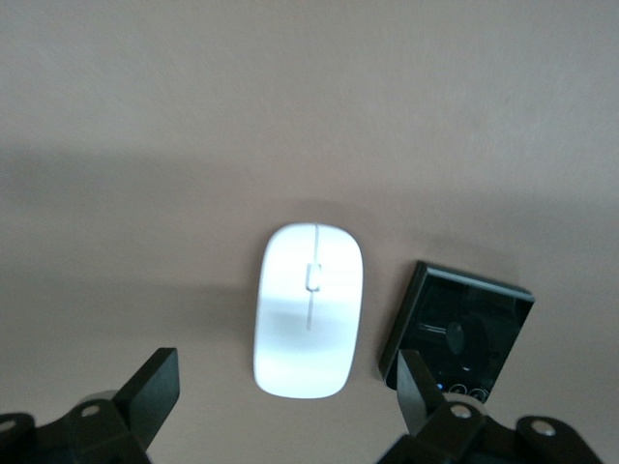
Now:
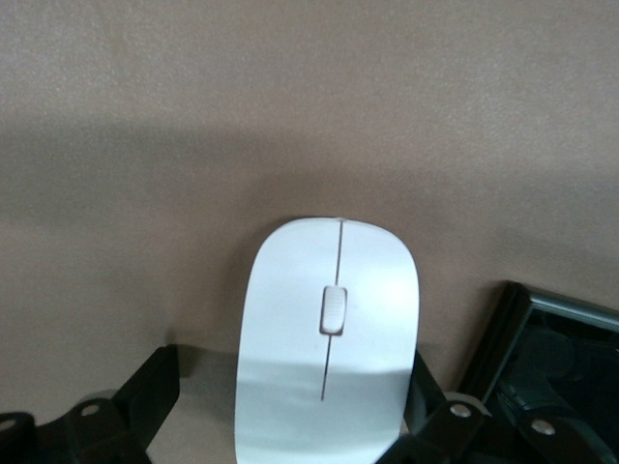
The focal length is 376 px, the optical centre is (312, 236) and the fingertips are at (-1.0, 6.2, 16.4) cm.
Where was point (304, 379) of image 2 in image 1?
[297, 317]
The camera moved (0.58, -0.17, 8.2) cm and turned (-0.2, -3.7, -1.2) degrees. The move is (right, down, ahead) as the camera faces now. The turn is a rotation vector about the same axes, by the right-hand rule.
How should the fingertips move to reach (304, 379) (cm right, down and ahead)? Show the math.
Same point in image 1: (297, 317)
Lens distortion: small
With the camera's turn undone = (297, 317) rotated by (0.2, 3.7, 1.2) degrees = (320, 315)
Parallax in y = 315 − 379 = -64 px
Pixels from centre = 315 − 236 = 79 px
Depth = (focal length × move down − pixels from centre × move ahead) / parallax = (376 × (-0.17) − 79 × 8.2) / (-64) = (-63.92 − 647.8) / (-64) = -711.72 / (-64) = 11.1 cm
Right of the camera = (x − centre x) × depth / focal length = (304 − 312) × 11.1 / 376 = -0.2 cm
Down from the camera = (y − centre y) × depth / focal length = (379 − 236) × 11.1 / 376 = 4.2 cm
From the fingertips = (right, down, depth) − fingertips = (-0.2, 4.2, 11.1) − (-1.0, 6.2, 16.4) = (0.8, -2.0, -5.3) cm
Is that point where the fingertips would close? no
